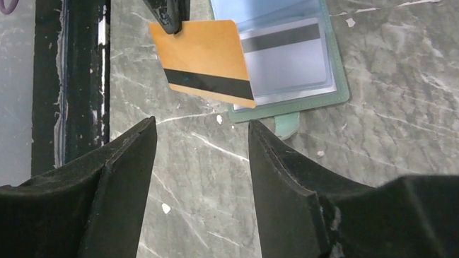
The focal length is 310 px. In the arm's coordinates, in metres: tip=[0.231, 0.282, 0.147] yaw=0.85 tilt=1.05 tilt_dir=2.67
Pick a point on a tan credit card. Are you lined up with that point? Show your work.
Tan credit card: at (201, 56)
Going straight down, the gripper lands at: (268, 127)
Offset right in the image ~ -0.015 m
Offset up in the image ~ 0.044 m
Image right, in the arm's axes = (cos(yaw), sin(yaw)) = (cos(0.85), sin(0.85)) = (0.660, 0.751)
Image up, in the arm's axes = (-sin(yaw), cos(yaw)) = (-0.751, 0.660)
Move = offset right * image right + offset up * image up = -0.015 * (0.660, 0.751) + 0.044 * (-0.751, 0.660) = (-0.043, 0.018) m
Goal = tip + move = (0.231, 0.282) + (-0.043, 0.018) = (0.188, 0.300) m
Length of the move = sqrt((-0.043)**2 + 0.018**2) = 0.047 m
Lined up (within 0.02 m)? 0.047 >= 0.02, so no
